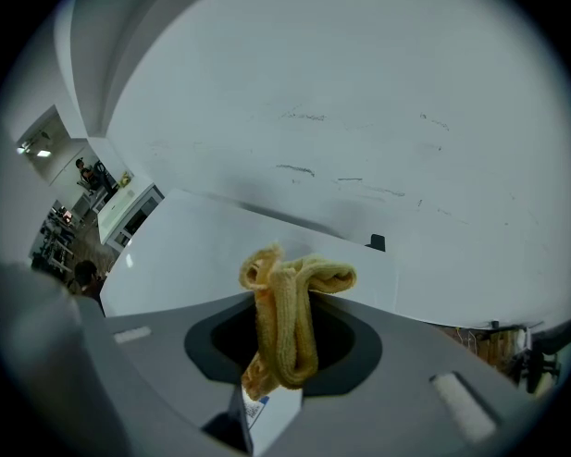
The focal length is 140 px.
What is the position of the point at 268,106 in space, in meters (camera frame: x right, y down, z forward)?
(-0.027, -0.193, 0.180)

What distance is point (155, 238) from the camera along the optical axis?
19.7 centimetres

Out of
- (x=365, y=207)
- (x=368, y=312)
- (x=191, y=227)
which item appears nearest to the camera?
(x=368, y=312)

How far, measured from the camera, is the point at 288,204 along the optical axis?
35.8 cm

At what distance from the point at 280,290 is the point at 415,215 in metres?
0.287

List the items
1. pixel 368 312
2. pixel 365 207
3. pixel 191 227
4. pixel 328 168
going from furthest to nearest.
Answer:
pixel 365 207, pixel 328 168, pixel 191 227, pixel 368 312

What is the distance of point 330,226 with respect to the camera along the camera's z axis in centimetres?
35.0

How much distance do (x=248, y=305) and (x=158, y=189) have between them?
1319 millimetres

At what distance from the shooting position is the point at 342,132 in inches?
6.72

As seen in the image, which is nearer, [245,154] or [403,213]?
[403,213]

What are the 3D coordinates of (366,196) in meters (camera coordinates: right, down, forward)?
(0.150, -0.059, 0.237)

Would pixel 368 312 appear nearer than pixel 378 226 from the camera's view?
Yes

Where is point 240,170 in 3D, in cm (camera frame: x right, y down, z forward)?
(-11.5, -14.7, 33.2)

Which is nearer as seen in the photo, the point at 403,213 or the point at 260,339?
the point at 260,339

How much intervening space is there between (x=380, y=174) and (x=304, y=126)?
144 millimetres

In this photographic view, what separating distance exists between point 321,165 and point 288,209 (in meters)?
0.166

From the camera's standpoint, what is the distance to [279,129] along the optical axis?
0.206 meters

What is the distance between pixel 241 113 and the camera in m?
0.204

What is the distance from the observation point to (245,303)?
2.98 inches

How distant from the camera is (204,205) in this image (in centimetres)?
22.2

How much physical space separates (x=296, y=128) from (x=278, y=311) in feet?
0.791

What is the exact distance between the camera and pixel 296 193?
314 millimetres

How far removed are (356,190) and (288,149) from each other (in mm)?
146
